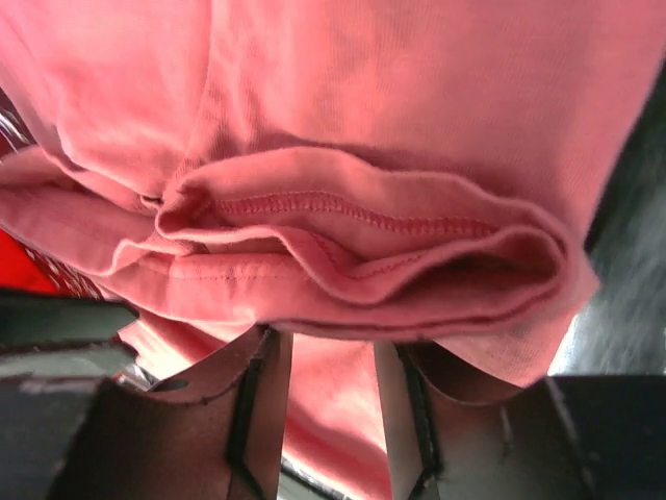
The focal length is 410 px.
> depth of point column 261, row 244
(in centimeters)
Maybe 12.2 centimeters.
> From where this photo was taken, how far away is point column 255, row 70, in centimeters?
10.0 centimeters, roughly.
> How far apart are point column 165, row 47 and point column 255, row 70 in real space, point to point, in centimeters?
~3.3 centimeters
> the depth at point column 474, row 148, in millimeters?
Approximately 88 millimeters.
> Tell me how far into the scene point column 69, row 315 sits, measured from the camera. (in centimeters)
The camera is 18.1 centimeters from point column 69, row 315.
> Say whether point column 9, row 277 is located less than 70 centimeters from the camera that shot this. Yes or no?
yes
